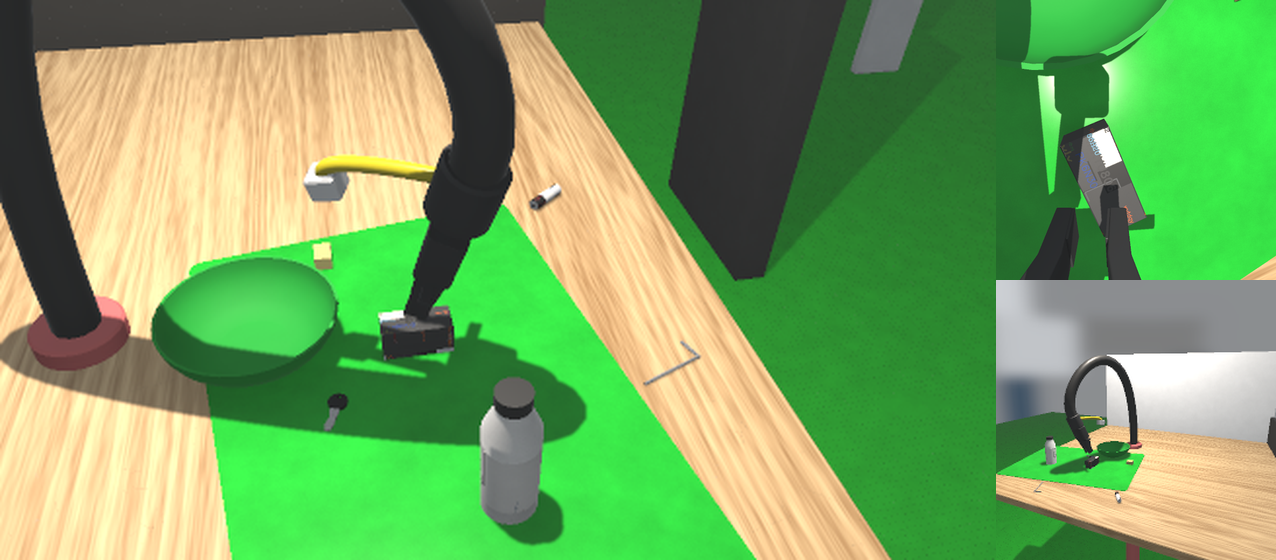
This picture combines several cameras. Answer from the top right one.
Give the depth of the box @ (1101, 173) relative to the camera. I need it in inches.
6.0 inches

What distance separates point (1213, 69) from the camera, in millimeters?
191 millimeters

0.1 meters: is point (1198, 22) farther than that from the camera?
Yes

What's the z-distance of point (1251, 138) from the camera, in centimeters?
21.2 centimeters

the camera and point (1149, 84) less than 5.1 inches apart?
No

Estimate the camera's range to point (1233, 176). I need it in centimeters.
21.7 centimeters

